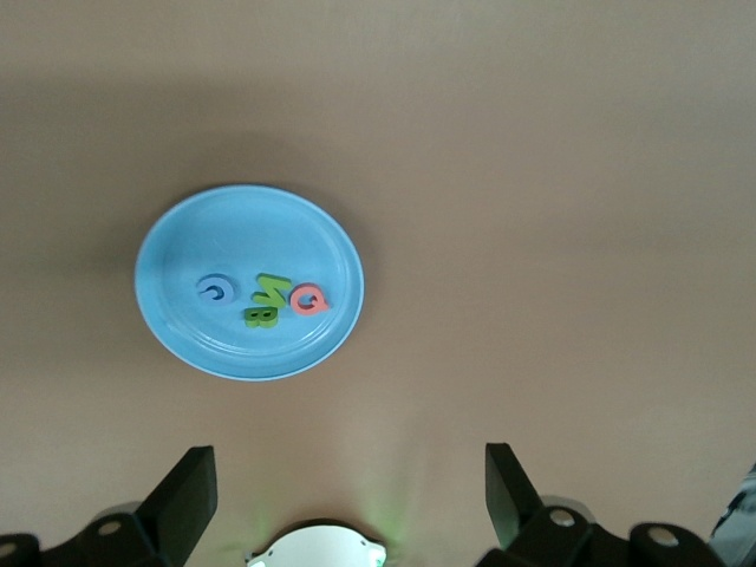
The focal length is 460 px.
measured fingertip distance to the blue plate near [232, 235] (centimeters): 28.9
